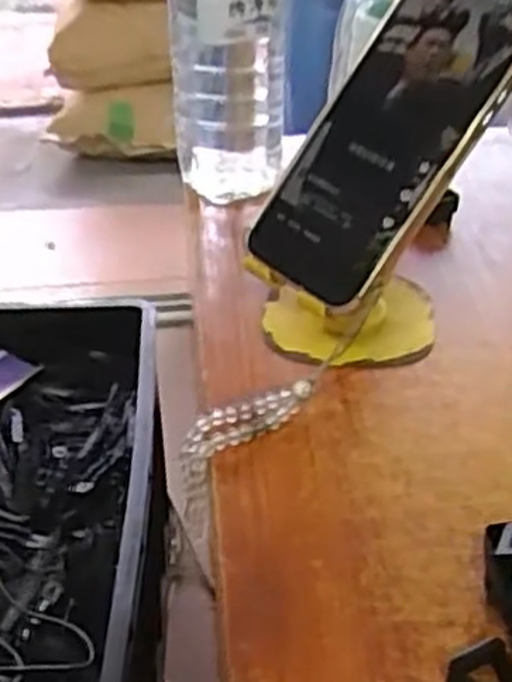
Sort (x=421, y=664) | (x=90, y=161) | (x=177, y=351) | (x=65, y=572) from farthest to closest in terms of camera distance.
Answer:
(x=90, y=161)
(x=177, y=351)
(x=65, y=572)
(x=421, y=664)

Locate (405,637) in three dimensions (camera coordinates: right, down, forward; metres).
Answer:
(0.056, 0.111, 0.335)

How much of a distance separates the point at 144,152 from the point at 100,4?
30.4 cm

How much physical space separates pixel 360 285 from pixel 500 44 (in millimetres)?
130

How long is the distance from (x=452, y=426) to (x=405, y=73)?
17.5 cm

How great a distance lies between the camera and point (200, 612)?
1.086m

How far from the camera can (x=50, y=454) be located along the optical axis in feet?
3.050

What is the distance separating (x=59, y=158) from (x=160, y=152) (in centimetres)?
21.9

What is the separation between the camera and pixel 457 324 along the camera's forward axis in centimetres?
51.5

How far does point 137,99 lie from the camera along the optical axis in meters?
2.056

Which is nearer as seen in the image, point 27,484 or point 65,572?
point 65,572

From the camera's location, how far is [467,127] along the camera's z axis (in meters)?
0.438

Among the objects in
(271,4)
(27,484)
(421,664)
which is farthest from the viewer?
(27,484)

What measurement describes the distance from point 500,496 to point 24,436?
655 mm

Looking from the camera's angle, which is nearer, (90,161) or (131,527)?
(131,527)

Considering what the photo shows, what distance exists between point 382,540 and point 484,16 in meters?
0.251

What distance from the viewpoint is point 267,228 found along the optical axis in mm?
480

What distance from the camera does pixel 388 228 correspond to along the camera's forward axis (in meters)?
0.445

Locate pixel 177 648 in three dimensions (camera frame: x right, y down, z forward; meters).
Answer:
(-0.092, 0.358, 1.036)

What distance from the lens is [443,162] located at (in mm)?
439

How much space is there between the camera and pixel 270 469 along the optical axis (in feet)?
1.351

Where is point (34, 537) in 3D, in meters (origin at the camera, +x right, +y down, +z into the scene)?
(-0.205, 0.182, 0.835)
